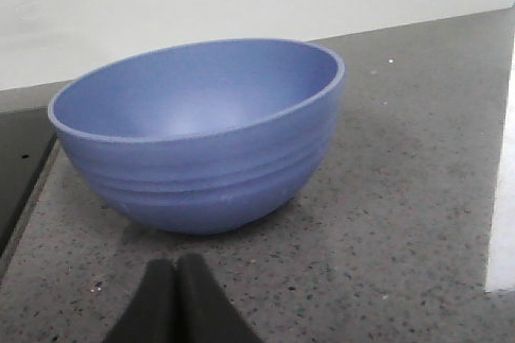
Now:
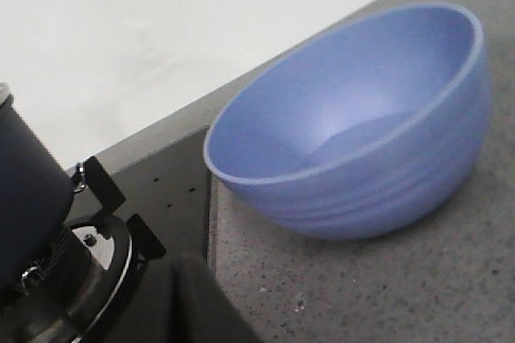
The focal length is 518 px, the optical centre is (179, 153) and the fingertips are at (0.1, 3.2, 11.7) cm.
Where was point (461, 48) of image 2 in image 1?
[321, 83]
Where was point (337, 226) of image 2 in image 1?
[160, 208]
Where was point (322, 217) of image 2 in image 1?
[148, 193]
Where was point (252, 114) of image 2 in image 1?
[112, 91]
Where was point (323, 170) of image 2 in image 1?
[163, 140]
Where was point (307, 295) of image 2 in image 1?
[108, 278]
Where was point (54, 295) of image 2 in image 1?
out of view
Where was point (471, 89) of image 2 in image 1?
[321, 112]
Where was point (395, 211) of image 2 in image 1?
[219, 207]
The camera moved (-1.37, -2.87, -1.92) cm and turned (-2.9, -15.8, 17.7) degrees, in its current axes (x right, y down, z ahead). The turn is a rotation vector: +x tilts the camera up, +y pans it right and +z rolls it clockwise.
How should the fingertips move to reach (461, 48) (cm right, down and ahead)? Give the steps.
In image 1: (321, 83)
Lens distortion: small
With the camera's turn undone = (321, 83) rotated by (2.9, 15.8, -17.7) degrees = (454, -23)
Parallax in y = -23 - 48 = -71 px
Pixels from centre = -23 - 153 = -176 px
Depth = (focal length * move down - pixels from centre * move ahead) / parallax = (518 * (-2.87) - (-176) * (-1.92)) / (-71) = (-1486.66 - 337.92) / (-71) = -1824.58 / (-71) = 25.7 cm
Right of the camera = (x - centre x) * depth / focal length = (461 - 179) * 25.7 / 518 = 14.0 cm
Down from the camera = (y - centre y) * depth / focal length = (48 - 153) * 25.7 / 518 = -5.2 cm
Offset = (right, down, depth) - fingertips = (14.0, -5.2, 25.7) - (0.1, 3.2, 11.7) = (13.9, -8.4, 14.0) cm
If I closed now, would that point be between the fingertips? no
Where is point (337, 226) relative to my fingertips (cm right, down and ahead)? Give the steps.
In image 1: (160, 208)
Lens distortion: small
With the camera's turn undone = (160, 208) rotated by (2.9, 15.8, -17.7) degrees = (317, 164)
Parallax in y = 164 - 226 = -62 px
Pixels from centre = 164 - 153 = 11 px
Depth = (focal length * move down - pixels from centre * move ahead) / parallax = (518 * (-2.87) - 11 * (-1.92)) / (-62) = (-1486.66 - (-21.12)) / (-62) = -1465.54 / (-62) = 23.6 cm
Right of the camera = (x - centre x) * depth / focal length = (337 - 179) * 23.6 / 518 = 7.2 cm
Down from the camera = (y - centre y) * depth / focal length = (226 - 153) * 23.6 / 518 = 3.3 cm
Offset = (right, down, depth) - fingertips = (7.2, 3.3, 23.6) - (0.1, 3.2, 11.7) = (7.1, 0.1, 11.9) cm
If I closed now, would that point be between the fingertips? no
